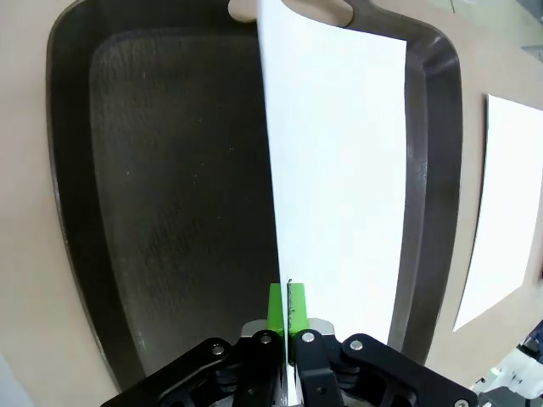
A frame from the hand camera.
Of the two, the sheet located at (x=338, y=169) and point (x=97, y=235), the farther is the sheet located at (x=338, y=169).
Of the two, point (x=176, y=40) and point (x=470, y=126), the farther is point (x=470, y=126).
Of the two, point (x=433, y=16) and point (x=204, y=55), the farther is point (x=433, y=16).
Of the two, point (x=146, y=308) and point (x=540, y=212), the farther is point (x=540, y=212).
